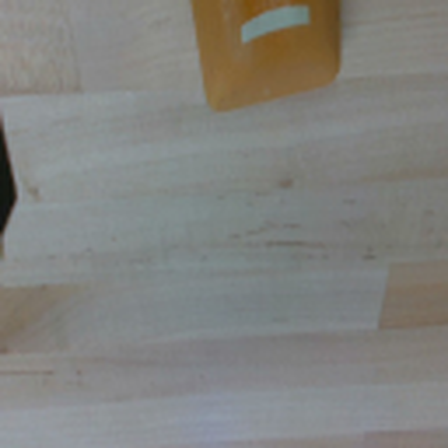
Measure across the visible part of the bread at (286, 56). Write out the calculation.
True size ≈ 4.4 cm
Edge pixels: (201, 56), (337, 56)
Size in pixels = 337 − 201 = 136 px
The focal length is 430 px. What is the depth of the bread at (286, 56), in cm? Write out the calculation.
Distance = focal length × true size / size in pixels = 430 × 4.4 / 136 = 13.9 cm
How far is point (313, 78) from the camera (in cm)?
14.5
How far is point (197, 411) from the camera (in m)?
0.255
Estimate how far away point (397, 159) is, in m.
0.182
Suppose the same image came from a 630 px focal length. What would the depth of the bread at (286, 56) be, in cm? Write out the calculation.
Distance = focal length × true size / size in pixels = 630 × 4.4 / 136 = 20.4 cm
